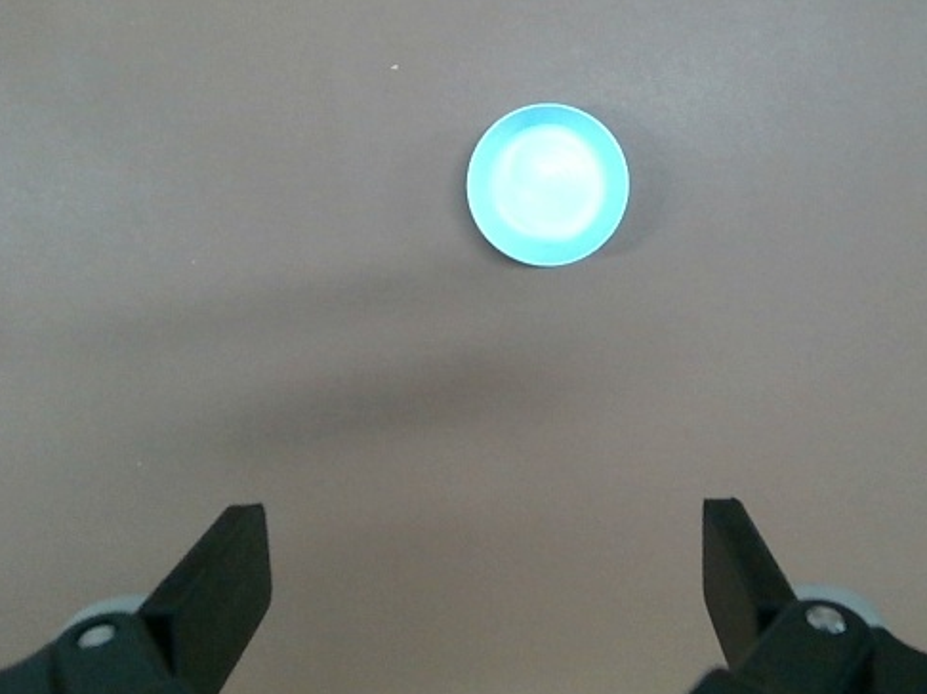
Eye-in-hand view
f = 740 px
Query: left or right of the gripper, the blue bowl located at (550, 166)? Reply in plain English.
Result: That's right.
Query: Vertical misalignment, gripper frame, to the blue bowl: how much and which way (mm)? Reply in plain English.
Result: Nudge it 72 millimetres up.
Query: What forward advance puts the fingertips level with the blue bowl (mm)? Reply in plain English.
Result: 430 millimetres.
